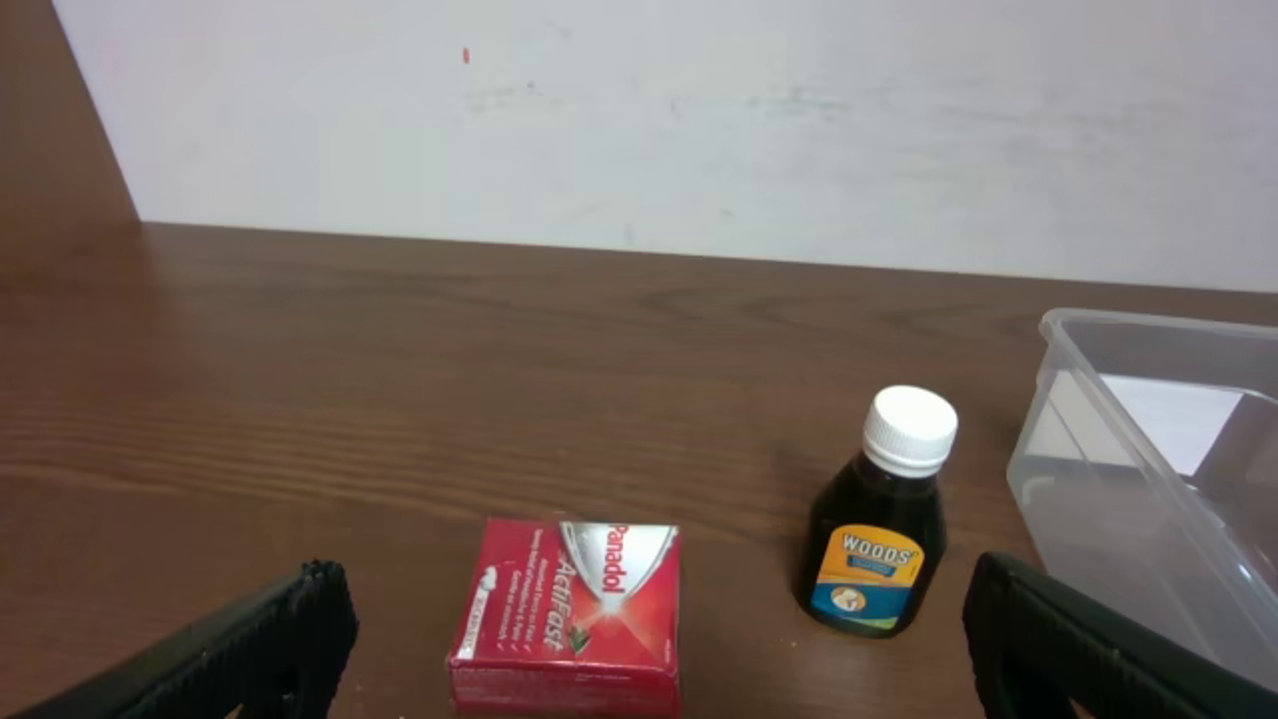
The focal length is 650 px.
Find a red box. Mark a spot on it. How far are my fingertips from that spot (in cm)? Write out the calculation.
Where the fingertips would meet: at (637, 591), depth ≈ 9.5 cm
Red box: at (566, 648), depth ≈ 23.8 cm
Ahead = object depth - fingertip depth = 23.8 - 9.5 = 14.3 cm
Right of the fingertips ≈ -2.8 cm
Down from the fingertips ≈ 7.2 cm
Distance = √(ahead² + right² + down²) = √(14.3² + (-2.8)² + 7.2²) = 16.3 cm
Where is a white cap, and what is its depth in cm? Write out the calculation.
Position in the image: (911, 422)
Opposite edges: (899, 473), (920, 388)
Span in the image = √((920 - 899)² + (473 - 388)²) = 88 px
True span ≈ 3.3 cm
Depth = focal length · true span / span in the image = 650 · 3.3 / 88 = 24.4 cm
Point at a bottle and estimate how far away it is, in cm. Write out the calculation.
Position in the image: (875, 526)
Opposite edges: (829, 486), (946, 538)
Span in the image = √((946 - 829)² + (538 - 486)²) = 128 px
True span ≈ 4.8 cm
Depth = focal length · true span / span in the image = 650 · 4.8 / 128 = 24.4 cm
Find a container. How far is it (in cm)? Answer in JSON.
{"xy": [1143, 470], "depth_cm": 23.8}
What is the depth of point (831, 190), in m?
0.579
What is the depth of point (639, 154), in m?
0.577
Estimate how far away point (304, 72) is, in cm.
56.3
